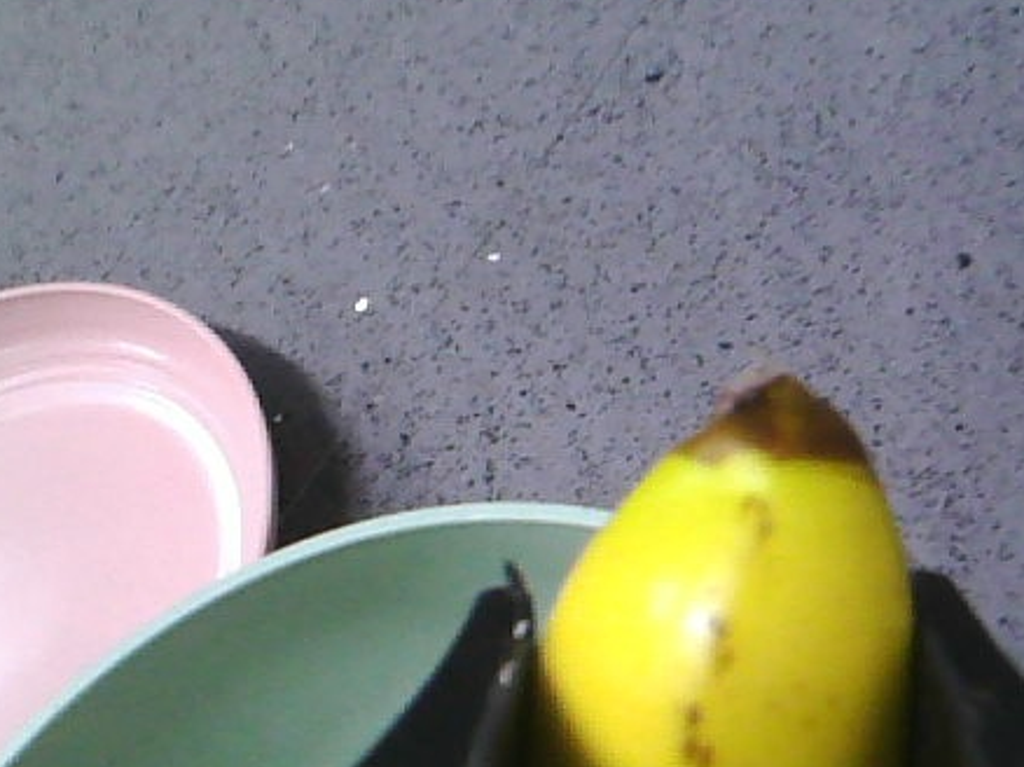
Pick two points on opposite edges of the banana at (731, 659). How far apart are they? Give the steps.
Physical size ≈ 3.1 cm
Opposite edges: (539, 650), (908, 668)
Size in the image = sqrt((908 - 539)^2 + (668 - 650)^2) = 369 px
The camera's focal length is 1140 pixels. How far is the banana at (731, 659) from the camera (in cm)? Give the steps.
Distance = focal length * physical size / size in the image = 1140 * 3.1 / 369 = 9.6 cm
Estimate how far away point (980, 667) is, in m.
0.09
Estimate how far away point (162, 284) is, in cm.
38.2
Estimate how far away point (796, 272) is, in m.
0.33
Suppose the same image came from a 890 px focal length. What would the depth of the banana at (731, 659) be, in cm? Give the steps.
Distance = focal length * physical size / size in the image = 890 * 3.1 / 369 = 7.5 cm
